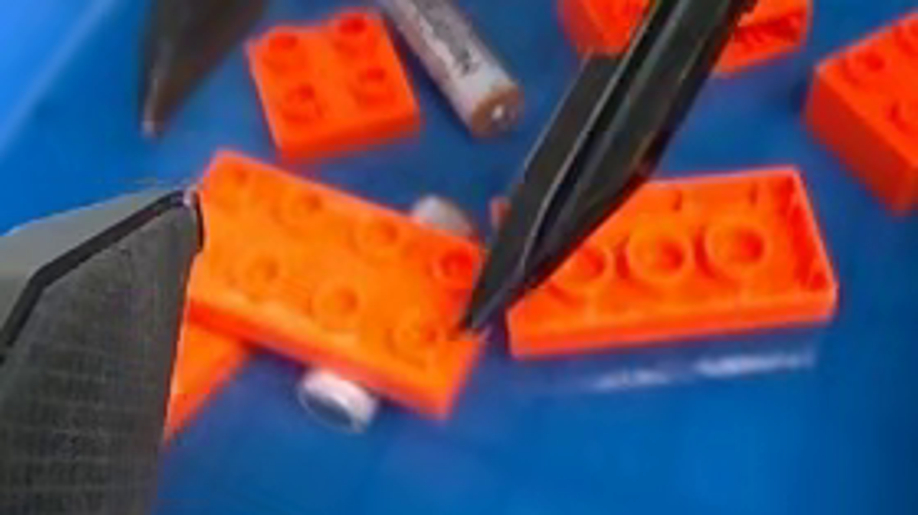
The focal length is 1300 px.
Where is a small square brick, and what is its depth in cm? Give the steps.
Pixel: (336, 80)
Opposite edges: (259, 105), (404, 65)
Apparent span = √((404 - 259)² + (105 - 65)²) = 150 px
Physical span ≈ 3.1 cm
Distance = focal length · physical span / apparent span = 1300 · 3.1 / 150 = 26.9 cm
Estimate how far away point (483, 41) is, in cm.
27.3
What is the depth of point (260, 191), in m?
0.23
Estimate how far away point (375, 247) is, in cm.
22.6
